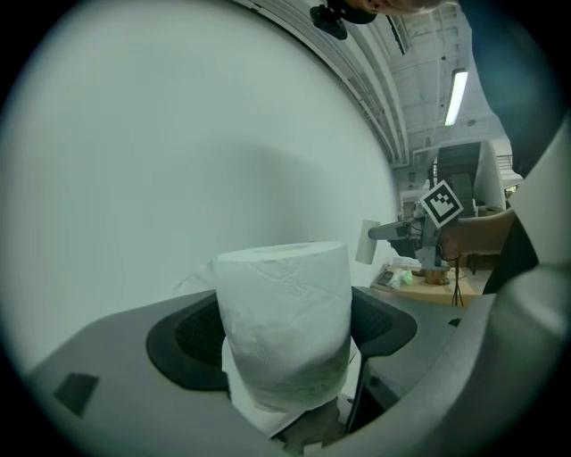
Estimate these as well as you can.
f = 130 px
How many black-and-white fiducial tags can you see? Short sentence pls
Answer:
There is one tag visible.
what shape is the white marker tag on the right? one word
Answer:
Square
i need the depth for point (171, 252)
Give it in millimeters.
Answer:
Approx. 194 mm.
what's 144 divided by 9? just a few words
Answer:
It's 16.
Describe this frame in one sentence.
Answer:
A wide fisheye view of a gripper with a white paper roll between its dark jaws next to a white wall, with a person holding a second device with a square marker on it at the right.
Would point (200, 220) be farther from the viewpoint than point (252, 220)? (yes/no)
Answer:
No.
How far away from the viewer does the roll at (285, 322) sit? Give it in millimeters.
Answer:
Approx. 54 mm.
